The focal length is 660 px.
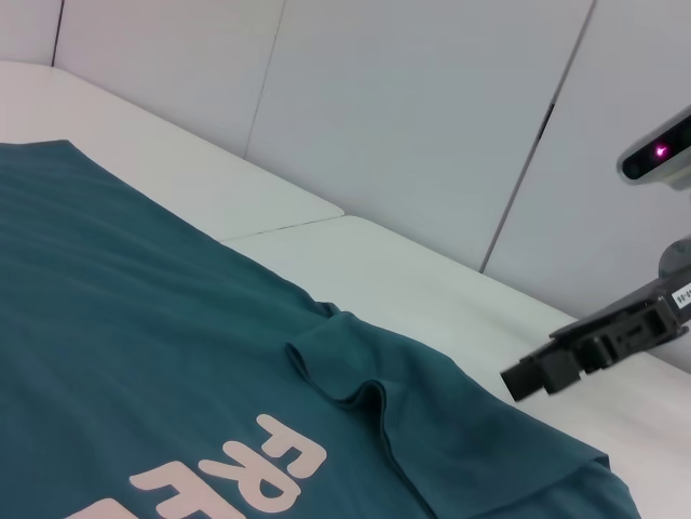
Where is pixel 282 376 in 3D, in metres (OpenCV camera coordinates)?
(-0.037, 0.074, 0.433)

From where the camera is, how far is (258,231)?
2.250 feet

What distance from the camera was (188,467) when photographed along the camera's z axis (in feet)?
1.07

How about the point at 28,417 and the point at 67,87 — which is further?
the point at 67,87

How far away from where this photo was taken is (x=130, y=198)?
63.5cm

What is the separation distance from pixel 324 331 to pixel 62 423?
19.2 cm

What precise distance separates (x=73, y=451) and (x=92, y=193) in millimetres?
358

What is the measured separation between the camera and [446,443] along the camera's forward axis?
0.42 metres

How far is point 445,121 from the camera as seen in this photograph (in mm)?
817

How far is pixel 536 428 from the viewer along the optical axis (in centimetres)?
44.7

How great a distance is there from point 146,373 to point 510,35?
0.59 metres

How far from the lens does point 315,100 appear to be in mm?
889

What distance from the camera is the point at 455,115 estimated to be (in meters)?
0.81

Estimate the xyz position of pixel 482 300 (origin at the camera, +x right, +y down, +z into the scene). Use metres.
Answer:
(0.158, 0.040, 0.724)

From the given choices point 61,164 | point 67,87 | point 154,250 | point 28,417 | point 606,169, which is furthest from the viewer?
point 67,87

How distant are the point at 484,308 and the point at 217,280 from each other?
30.7 centimetres

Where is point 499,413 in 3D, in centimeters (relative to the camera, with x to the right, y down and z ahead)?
(11.0, 10.3, 45.3)

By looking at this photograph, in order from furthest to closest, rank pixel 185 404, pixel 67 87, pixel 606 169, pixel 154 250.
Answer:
1. pixel 67 87
2. pixel 606 169
3. pixel 154 250
4. pixel 185 404

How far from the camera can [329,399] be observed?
0.42 m

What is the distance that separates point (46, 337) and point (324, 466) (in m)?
0.18

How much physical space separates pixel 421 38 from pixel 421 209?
20.9cm

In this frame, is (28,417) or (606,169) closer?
(28,417)

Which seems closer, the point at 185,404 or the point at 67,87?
the point at 185,404
